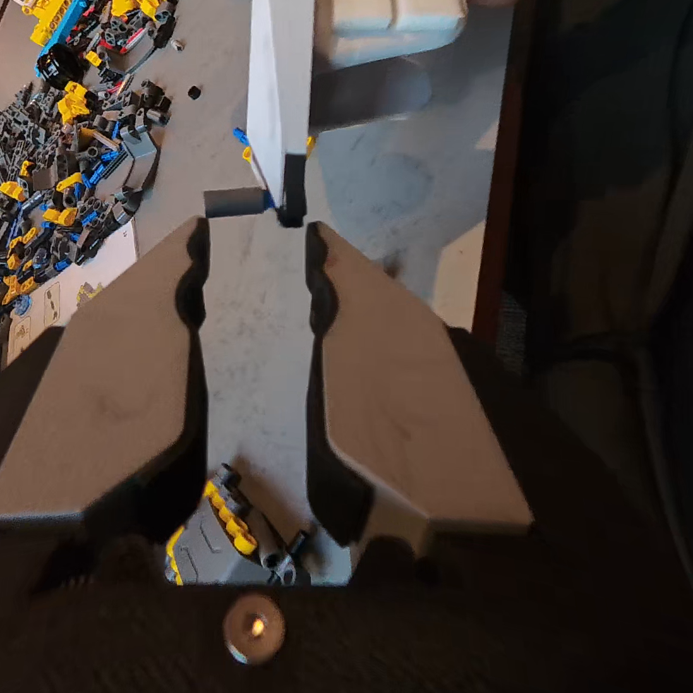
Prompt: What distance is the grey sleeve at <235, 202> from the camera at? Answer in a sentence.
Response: The camera sees the grey sleeve at <235, 202> at a depth of 12.5 centimeters.

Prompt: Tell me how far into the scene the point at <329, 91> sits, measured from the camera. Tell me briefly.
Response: The point at <329, 91> is at a depth of 15.5 centimeters.

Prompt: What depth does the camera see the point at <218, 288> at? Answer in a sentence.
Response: The distance from the camera to the point at <218, 288> is 24.2 centimeters.

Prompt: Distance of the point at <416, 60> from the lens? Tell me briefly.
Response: The point at <416, 60> is at a depth of 21.6 centimeters.

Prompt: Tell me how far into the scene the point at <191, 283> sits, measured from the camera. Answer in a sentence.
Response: Looking through the camera, the point at <191, 283> is about 10.1 centimeters away.

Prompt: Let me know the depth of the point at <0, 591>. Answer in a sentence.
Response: Looking through the camera, the point at <0, 591> is about 5.5 centimeters away.

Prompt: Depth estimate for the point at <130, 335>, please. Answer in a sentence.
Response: The camera sees the point at <130, 335> at a depth of 8.7 centimeters.

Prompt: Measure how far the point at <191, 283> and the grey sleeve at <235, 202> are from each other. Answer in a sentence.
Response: Taking depth into account, the point at <191, 283> and the grey sleeve at <235, 202> are 3.5 centimeters apart.

